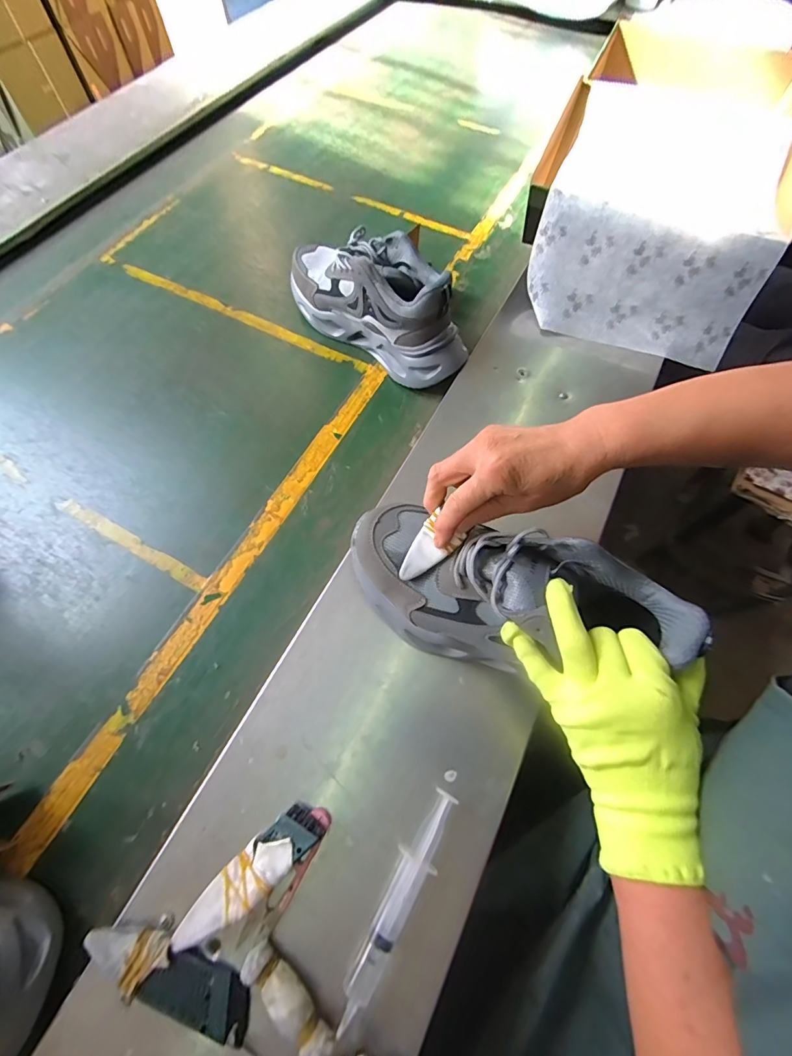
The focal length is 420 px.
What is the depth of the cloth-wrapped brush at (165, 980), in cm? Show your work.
Edge pixels: (86, 934), (249, 1012)
Physical size parallel to the image plane ≈ 13.1 cm
Size in pixels = √((249 - 86)² + (1012 - 934)²) = 181 px
Depth = focal length · physical size / size in pixels = 420 · 13.1 / 181 = 30.4 cm
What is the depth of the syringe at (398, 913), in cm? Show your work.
Edge pixels: (444, 790), (342, 1038)
Physical size parallel to the image plane ≈ 20.9 cm
Size in pixels = √((444 - 342)² + (1038 - 790)²) = 268 px
Depth = focal length · physical size / size in pixels = 420 · 20.9 / 268 = 32.8 cm
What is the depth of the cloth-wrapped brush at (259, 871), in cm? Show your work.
Edge pixels: (320, 808), (174, 954)
Physical size parallel to the image plane ≈ 16.3 cm
Size in pixels = √((320 - 174)² + (954 - 808)²) = 206 px
Depth = focal length · physical size / size in pixels = 420 · 16.3 / 206 = 33.2 cm
